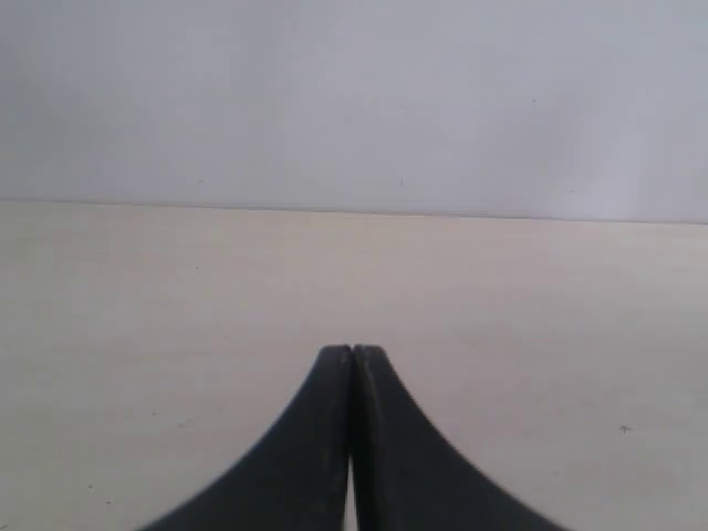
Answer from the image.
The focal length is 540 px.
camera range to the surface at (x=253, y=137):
67 cm
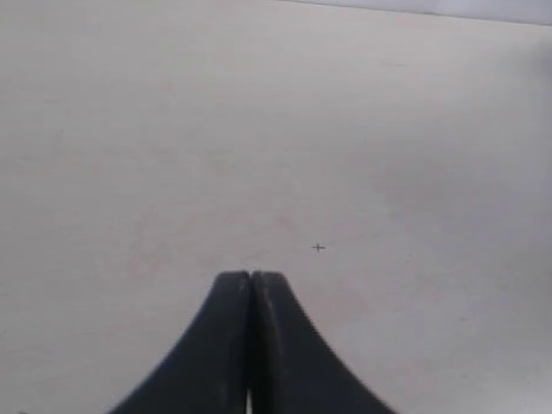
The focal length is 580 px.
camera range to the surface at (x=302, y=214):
43 cm
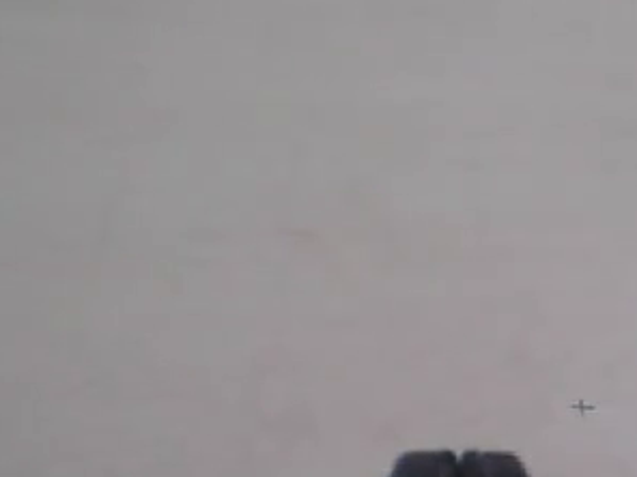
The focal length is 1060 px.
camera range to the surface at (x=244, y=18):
57 cm
